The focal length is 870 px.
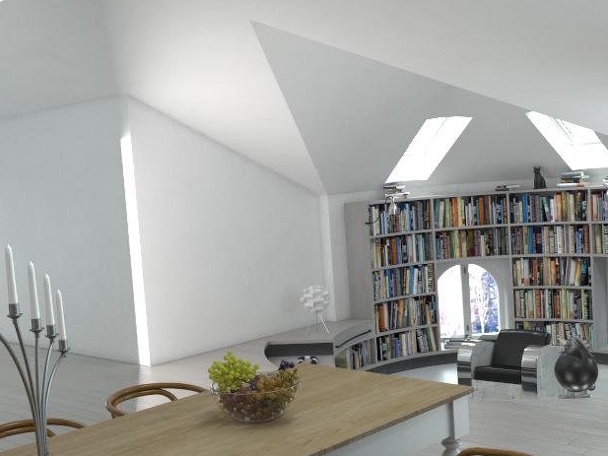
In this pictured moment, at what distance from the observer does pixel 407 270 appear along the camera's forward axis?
10486 millimetres

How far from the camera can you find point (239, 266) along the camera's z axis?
9.25m

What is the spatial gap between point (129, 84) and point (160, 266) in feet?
5.85

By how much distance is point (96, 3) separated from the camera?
645 centimetres

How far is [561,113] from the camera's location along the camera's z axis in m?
6.67

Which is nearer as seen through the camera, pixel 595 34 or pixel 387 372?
pixel 595 34

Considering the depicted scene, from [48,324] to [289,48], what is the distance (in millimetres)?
4272

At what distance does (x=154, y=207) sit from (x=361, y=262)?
2.83 metres

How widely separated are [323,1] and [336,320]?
16.9 ft

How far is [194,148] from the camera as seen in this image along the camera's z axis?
8.81 m

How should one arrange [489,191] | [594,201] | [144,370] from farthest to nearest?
[489,191] > [594,201] > [144,370]

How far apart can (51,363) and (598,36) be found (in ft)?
19.8

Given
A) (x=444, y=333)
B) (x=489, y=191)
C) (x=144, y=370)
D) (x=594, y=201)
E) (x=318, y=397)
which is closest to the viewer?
(x=318, y=397)

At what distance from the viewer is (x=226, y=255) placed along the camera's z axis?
911 cm

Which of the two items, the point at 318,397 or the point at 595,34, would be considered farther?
the point at 595,34

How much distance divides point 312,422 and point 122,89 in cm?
541

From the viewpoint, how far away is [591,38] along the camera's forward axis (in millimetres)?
5523

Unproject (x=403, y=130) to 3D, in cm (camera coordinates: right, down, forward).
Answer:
(106, -105, 947)

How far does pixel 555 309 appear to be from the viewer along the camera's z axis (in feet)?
34.5

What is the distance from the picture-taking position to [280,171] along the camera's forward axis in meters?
9.59

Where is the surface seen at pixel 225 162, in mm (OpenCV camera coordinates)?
(-825, -688, 9109)

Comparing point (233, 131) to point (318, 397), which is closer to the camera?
point (318, 397)

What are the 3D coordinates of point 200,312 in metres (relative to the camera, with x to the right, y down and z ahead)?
(-1.06, 0.86, 8.85)
